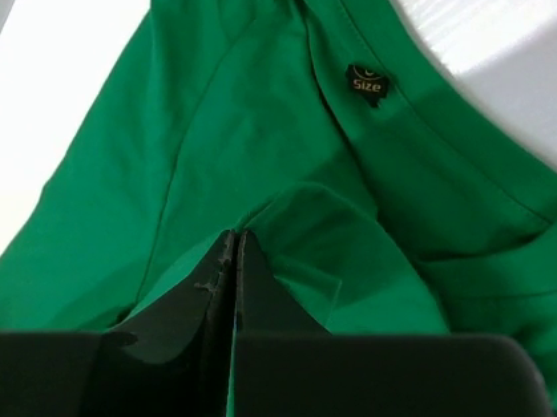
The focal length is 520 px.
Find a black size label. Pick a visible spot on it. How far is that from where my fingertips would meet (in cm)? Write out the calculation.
Where the fingertips would meet: pixel (238, 242), depth ≈ 14.9 cm
Black size label: pixel (366, 81), depth ≈ 19.9 cm
Ahead = object depth - fingertip depth = 19.9 - 14.9 = 5.0 cm
Right of the fingertips ≈ 4.7 cm
Down from the fingertips ≈ -5.5 cm
Total distance = sqrt(ahead^2 + right^2 + down^2) = sqrt(5.0^2 + 4.7^2 + (-5.5)^2) = 8.8 cm
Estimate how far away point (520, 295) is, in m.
0.184
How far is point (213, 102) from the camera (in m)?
0.247
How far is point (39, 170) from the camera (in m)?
0.392
